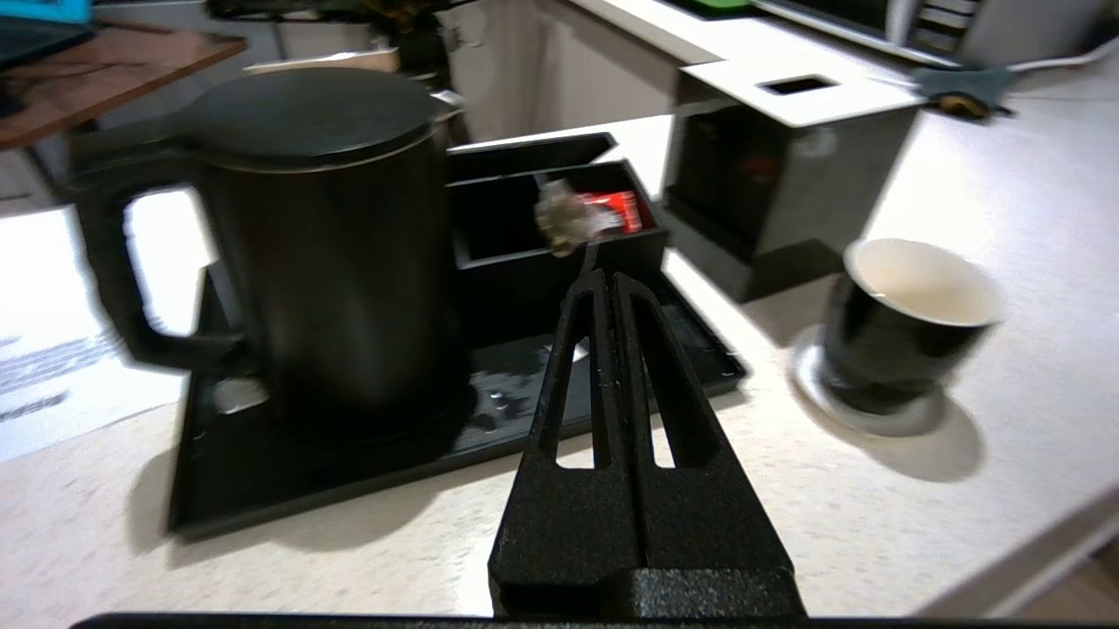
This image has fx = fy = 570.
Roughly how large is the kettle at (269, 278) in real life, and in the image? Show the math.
True span ≈ 19.8 cm
Opposite edges: (247, 76), (286, 425)
Span in pixels = √((286 − 247)² + (425 − 76)²) = 351 px
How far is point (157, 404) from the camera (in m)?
0.363
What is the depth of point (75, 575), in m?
0.284
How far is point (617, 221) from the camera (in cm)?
46.0
